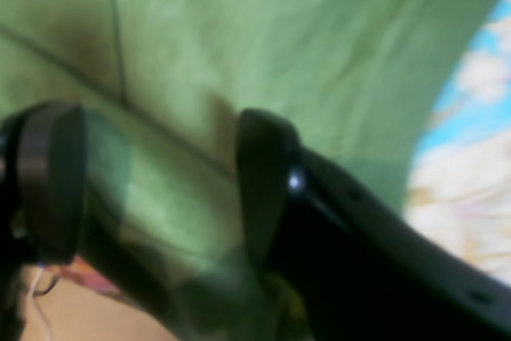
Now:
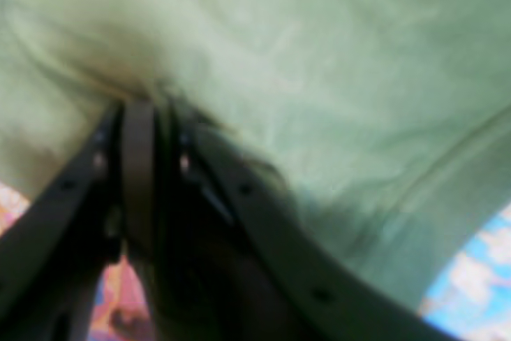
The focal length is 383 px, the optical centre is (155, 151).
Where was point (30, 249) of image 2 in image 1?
on the gripper
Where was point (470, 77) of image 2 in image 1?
out of view
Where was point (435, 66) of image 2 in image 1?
out of view
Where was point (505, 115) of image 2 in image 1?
out of view
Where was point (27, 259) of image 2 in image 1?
on the gripper
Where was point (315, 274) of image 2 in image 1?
on the gripper
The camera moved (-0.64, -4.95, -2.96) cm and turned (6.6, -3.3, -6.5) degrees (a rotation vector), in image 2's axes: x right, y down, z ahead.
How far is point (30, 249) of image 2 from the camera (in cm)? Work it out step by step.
In image 1: it moves with the camera, so can't triangulate
Estimated depth ~ 6.6 cm
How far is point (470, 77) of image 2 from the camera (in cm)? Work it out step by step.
In image 1: out of view, so can't triangulate
Estimated depth ~ 13.7 cm
